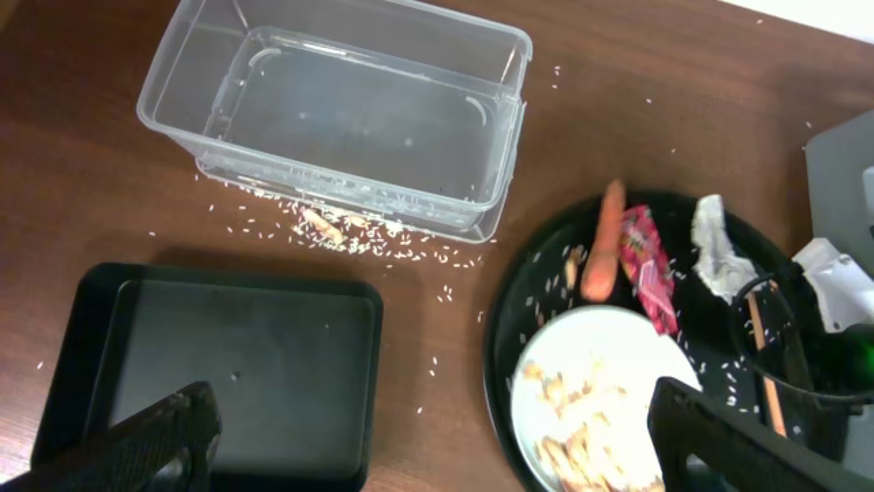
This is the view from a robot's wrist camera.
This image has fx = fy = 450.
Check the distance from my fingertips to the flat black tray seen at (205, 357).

About 38.7 cm.

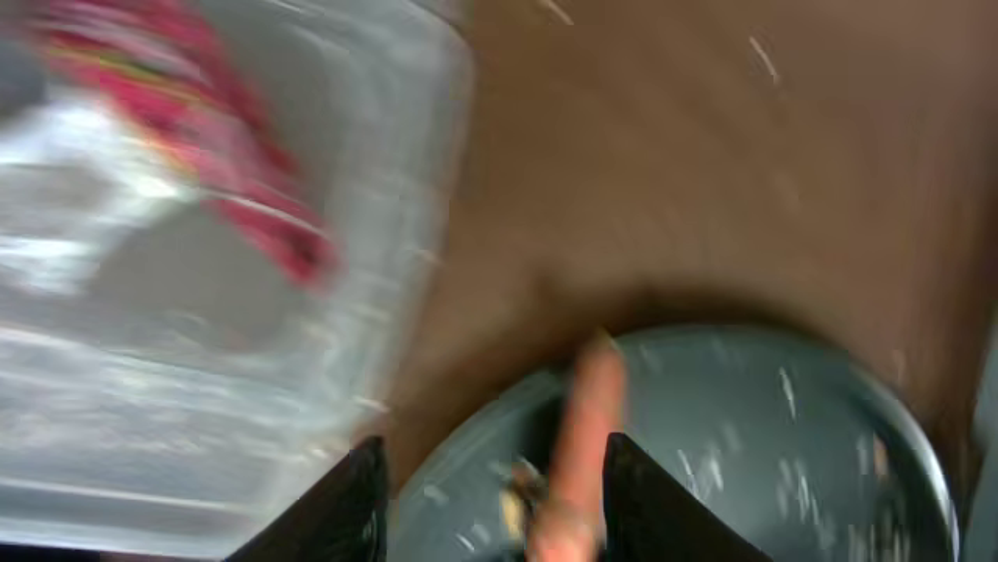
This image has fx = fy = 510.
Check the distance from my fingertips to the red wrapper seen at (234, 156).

About 17.8 cm.

